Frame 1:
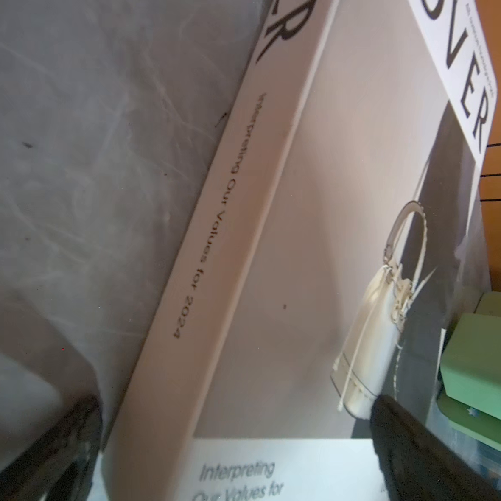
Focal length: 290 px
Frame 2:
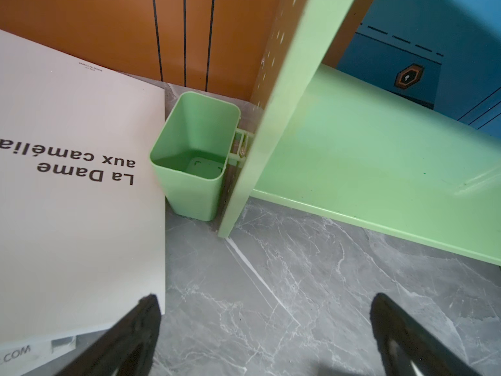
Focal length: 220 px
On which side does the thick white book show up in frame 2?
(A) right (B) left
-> B
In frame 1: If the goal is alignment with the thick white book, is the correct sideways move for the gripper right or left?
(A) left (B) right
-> B
